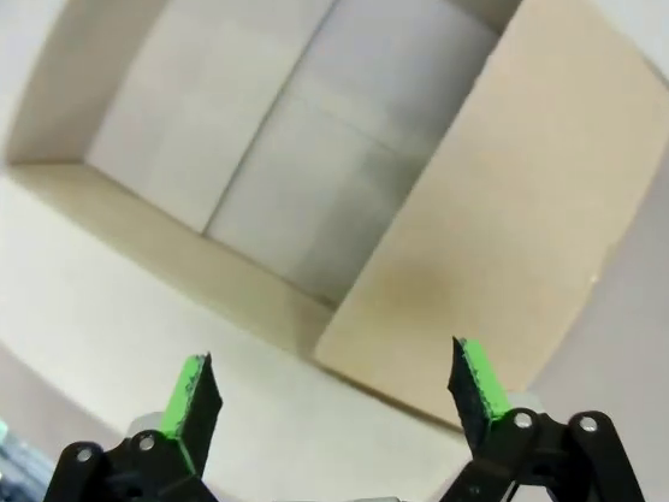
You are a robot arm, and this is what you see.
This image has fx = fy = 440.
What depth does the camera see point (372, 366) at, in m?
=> 0.220 m
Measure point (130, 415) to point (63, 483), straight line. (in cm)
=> 17.3 cm
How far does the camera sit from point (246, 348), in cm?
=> 22.2 cm
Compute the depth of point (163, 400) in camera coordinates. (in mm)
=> 231 mm
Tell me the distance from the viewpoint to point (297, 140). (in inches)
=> 12.0 in
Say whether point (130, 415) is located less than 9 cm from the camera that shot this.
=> no
